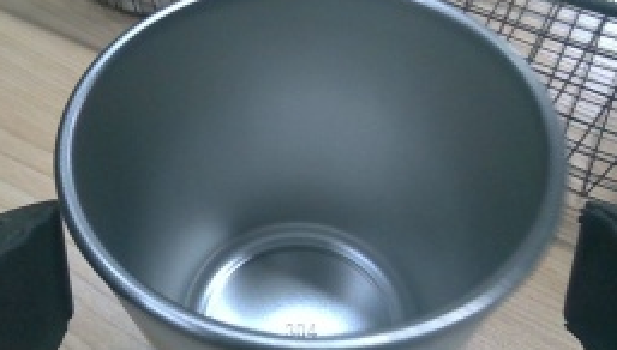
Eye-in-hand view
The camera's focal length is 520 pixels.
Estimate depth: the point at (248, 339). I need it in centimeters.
I'd say 6.7 cm.

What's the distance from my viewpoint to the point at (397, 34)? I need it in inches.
Maybe 4.7 in.

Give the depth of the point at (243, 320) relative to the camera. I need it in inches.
5.7 in or so.

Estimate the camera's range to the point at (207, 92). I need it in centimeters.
Roughly 12.7 cm from the viewpoint.

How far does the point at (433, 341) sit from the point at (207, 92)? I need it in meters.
Roughly 0.082 m.

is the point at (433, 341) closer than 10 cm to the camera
Yes.

